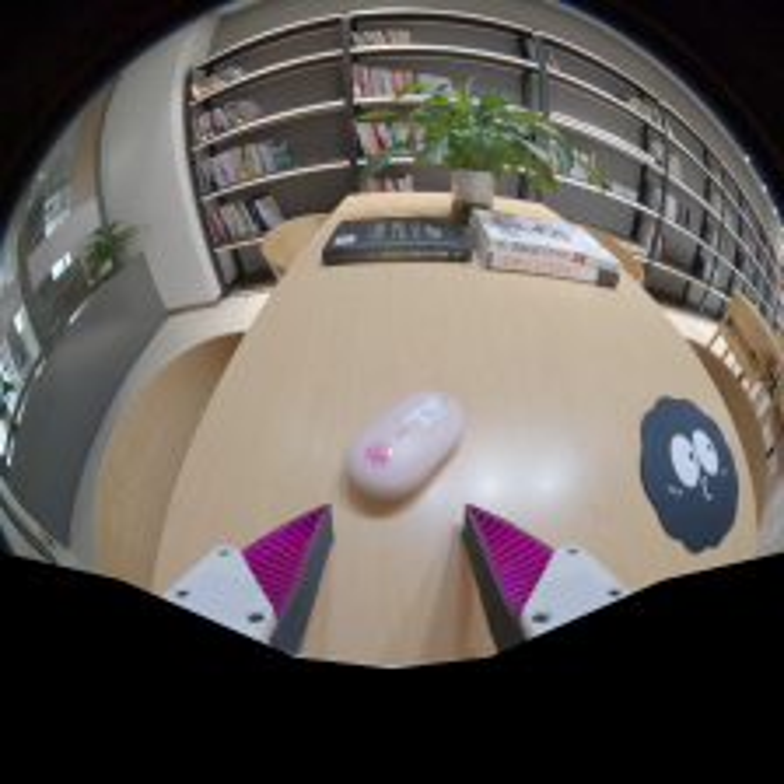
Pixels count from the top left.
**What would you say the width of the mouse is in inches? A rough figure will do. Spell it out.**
Two inches.

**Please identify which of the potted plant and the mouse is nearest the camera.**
The mouse.

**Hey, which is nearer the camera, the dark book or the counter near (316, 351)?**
The counter.

